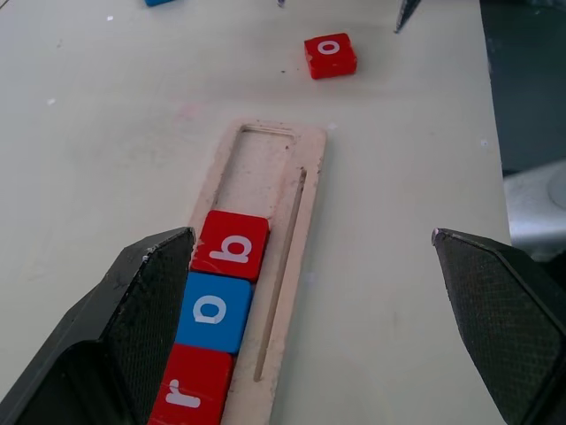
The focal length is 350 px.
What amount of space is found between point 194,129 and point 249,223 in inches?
3.12

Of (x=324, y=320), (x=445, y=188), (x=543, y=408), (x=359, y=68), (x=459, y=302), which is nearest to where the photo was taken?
(x=543, y=408)

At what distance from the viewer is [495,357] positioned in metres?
0.07

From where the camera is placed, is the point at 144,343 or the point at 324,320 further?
the point at 324,320

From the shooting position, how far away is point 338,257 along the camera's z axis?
169 mm

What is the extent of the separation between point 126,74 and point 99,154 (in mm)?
68

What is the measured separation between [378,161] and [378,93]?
5.4cm

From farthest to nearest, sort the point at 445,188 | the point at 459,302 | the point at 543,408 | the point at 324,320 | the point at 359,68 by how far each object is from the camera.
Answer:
the point at 359,68 > the point at 445,188 > the point at 324,320 > the point at 459,302 > the point at 543,408

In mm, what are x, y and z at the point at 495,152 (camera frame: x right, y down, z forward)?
(121, -34, 196)

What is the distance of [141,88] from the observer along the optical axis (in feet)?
0.76

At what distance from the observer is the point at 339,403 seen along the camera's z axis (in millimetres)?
138

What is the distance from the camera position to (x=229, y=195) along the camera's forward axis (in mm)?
187

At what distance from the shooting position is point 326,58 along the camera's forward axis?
226 millimetres

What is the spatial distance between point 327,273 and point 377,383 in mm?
51

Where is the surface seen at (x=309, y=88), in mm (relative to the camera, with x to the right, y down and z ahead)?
(17, -80, 225)

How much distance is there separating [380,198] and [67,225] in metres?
0.16

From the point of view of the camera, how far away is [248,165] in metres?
0.20

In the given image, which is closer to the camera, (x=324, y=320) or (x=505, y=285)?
(x=505, y=285)

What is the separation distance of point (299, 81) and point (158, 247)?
0.18 metres

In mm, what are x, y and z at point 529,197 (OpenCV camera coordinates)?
(250, -15, 350)

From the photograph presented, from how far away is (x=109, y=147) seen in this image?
20.7cm

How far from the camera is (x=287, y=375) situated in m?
0.14
